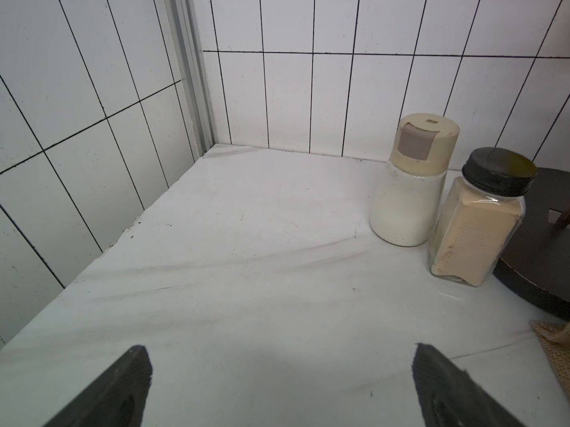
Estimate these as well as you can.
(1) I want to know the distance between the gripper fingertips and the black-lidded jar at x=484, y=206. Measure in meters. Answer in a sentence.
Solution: The Euclidean distance from the gripper fingertips to the black-lidded jar at x=484, y=206 is 0.179m.
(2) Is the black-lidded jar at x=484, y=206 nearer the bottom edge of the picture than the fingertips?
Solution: No.
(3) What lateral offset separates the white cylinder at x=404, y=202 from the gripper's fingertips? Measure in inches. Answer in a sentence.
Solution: The left-right offset of the white cylinder at x=404, y=202 with respect to the end effector is 4.5in right.
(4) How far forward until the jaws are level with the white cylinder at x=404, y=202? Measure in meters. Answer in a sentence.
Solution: Looking down the gripper's axis, the fingertips are behind the white cylinder at x=404, y=202 by 0.151m.
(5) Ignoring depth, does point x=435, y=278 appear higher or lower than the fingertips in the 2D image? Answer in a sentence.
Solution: Point x=435, y=278 is higher in the 2D image.
